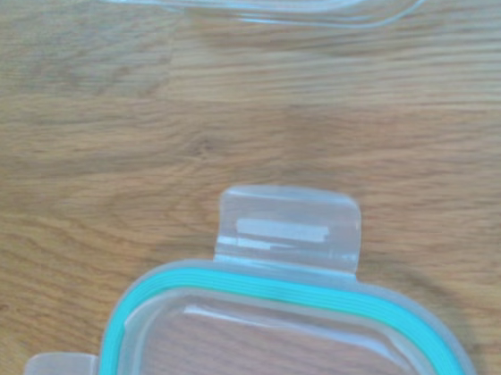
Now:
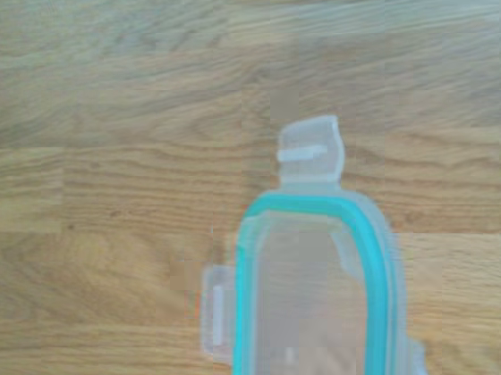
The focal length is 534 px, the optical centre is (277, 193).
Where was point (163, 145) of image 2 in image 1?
[69, 225]
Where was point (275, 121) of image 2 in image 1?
[214, 218]
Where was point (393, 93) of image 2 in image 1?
[388, 206]
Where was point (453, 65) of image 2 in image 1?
[490, 178]
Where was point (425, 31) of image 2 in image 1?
[451, 116]
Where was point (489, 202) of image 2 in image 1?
out of view
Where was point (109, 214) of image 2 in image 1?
out of view
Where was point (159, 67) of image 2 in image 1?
[79, 115]
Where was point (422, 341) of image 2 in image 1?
out of view
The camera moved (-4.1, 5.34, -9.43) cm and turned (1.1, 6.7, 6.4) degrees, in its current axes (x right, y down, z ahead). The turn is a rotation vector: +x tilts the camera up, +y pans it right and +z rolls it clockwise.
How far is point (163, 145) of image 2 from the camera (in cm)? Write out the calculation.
Same point in image 1: (69, 225)
Lens distortion: small
Without the rotation = (69, 225) rotated by (-1.1, -6.7, -6.4) degrees = (-1, 265)
Shift in x = -1 - 163 = -164 px
Pixels from centre = -1 - 277 = -278 px
Depth = (focal length * move right - pixels from centre * move ahead) / shift = (534 * (-4.1) - (-278) * (-9.43)) / (-164) = (-2189.4 - 2621.54) / (-164) = -4810.94 / (-164) = 29.3 cm
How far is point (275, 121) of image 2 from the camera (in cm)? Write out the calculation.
Same point in image 1: (214, 218)
Lens distortion: small
Without the rotation = (214, 218) rotated by (-1.1, -6.7, -6.4) degrees = (153, 239)
Shift in x = 153 - 275 = -122 px
Pixels from centre = 153 - 277 = -124 px
Depth = (focal length * move right - pixels from centre * move ahead) / shift = (534 * (-4.1) - (-124) * (-9.43)) / (-122) = (-2189.4 - 1169.32) / (-122) = -3358.72 / (-122) = 27.5 cm
